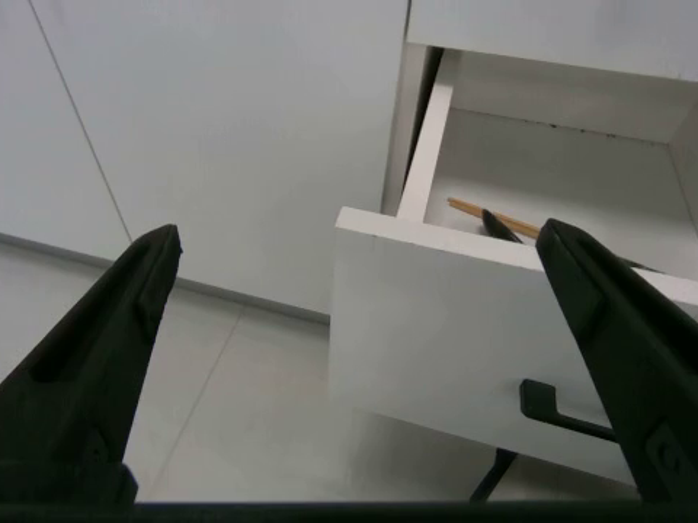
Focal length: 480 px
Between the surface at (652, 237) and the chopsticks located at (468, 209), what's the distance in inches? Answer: 7.7
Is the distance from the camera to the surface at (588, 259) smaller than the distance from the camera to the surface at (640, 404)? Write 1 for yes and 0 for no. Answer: 0
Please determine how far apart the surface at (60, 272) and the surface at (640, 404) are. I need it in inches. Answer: 36.0
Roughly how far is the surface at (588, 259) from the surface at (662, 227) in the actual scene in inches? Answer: 19.8
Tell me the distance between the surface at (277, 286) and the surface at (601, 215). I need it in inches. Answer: 16.5
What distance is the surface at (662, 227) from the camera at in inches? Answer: 20.7
